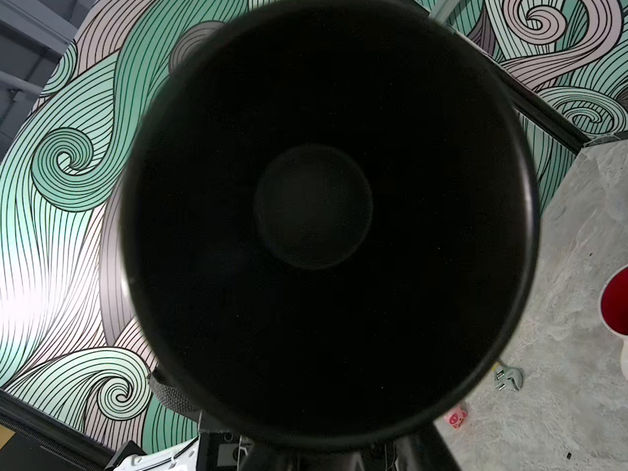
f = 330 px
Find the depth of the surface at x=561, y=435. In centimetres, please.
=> About 40.0 centimetres.
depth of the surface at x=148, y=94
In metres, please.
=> About 0.666 metres.
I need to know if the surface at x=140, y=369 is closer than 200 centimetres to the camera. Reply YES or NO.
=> YES.
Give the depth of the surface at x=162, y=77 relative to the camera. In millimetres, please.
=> About 663 millimetres.
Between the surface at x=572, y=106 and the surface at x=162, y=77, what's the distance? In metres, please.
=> About 0.798 metres.
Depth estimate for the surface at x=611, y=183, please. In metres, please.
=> About 0.513 metres.
